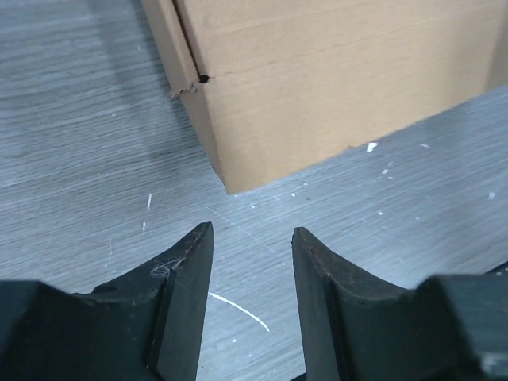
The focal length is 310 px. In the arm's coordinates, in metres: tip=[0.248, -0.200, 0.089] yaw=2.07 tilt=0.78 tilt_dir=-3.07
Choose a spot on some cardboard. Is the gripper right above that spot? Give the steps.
Cardboard: at (309, 79)
Spot straight below the gripper: (208, 196)
Offset right in the image ≈ 0.037 m
Offset up in the image ≈ 0.071 m
Image right, in the arm's axes = (cos(yaw), sin(yaw)) = (cos(2.07), sin(2.07)) = (-0.479, 0.878)
Image up, in the arm's axes = (-sin(yaw), cos(yaw)) = (-0.878, -0.479)
Move = offset right × image right + offset up × image up = 0.037 × (-0.479, 0.878) + 0.071 × (-0.878, -0.479) = (-0.080, -0.002) m
Target = tip + move = (0.248, -0.200) + (-0.080, -0.002) = (0.168, -0.202) m
Length of the move = √((-0.080)² + (-0.002)²) = 0.080 m
Lined up (within 0.02 m)? 0.080 ≥ 0.02, so no
